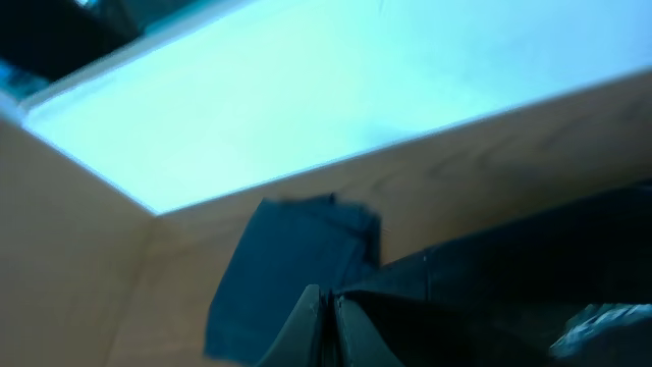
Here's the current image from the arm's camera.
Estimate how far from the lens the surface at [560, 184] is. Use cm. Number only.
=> 52.6
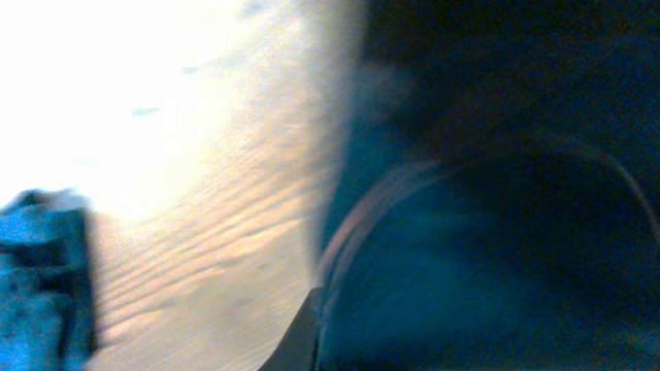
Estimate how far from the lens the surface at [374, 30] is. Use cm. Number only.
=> 31.2
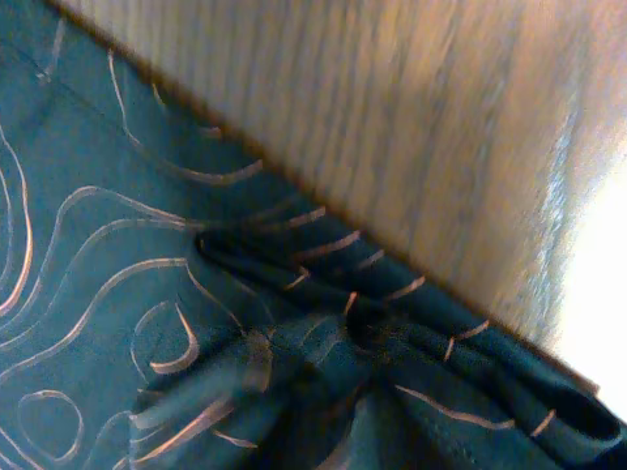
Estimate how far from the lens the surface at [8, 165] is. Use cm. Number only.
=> 13.6
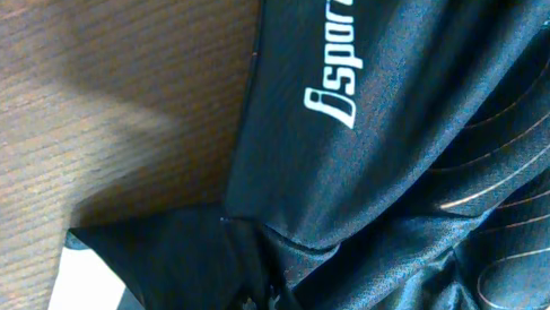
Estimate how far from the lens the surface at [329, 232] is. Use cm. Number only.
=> 10.9
